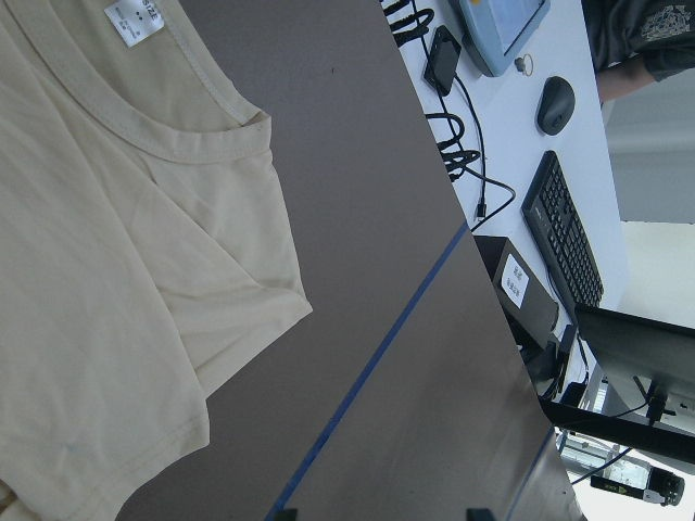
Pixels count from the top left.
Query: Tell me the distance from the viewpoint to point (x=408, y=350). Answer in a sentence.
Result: It's roughly 475 millimetres from the lens.
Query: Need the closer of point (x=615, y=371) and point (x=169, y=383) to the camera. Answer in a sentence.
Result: Point (x=169, y=383) is nearer.
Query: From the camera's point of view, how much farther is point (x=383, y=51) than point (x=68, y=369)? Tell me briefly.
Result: Around 154 millimetres deeper.
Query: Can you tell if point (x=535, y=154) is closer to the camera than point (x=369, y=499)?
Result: No.
